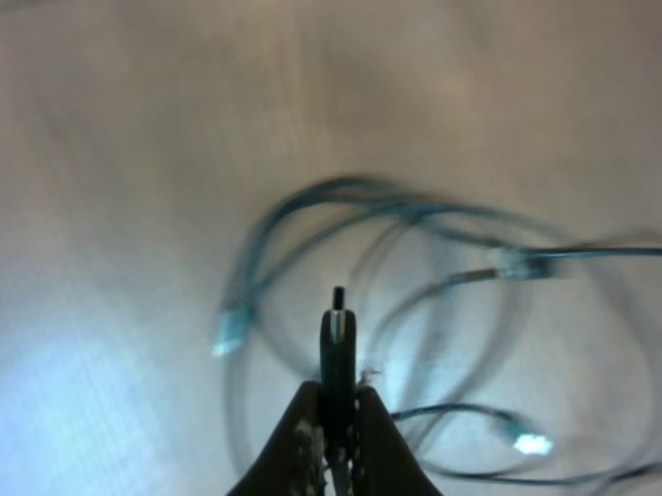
So how far away from us is pixel <25, 226> in this picture?
I'd estimate 29.1 centimetres.
How far is pixel <619, 65> to pixel <397, 387>?
Somewhere around 27.5 centimetres.
Guess how far pixel <122, 234> is from the lens.
Looks like 29.3 centimetres.
Estimate how far from the lens pixel <42, 422> is.
The camera is 29.0 centimetres from pixel <42, 422>.
From pixel <42, 422>, how far is pixel <122, 234>?
It comes to 13.1 centimetres.
Range to pixel <619, 65>?
Roughly 30.9 centimetres.
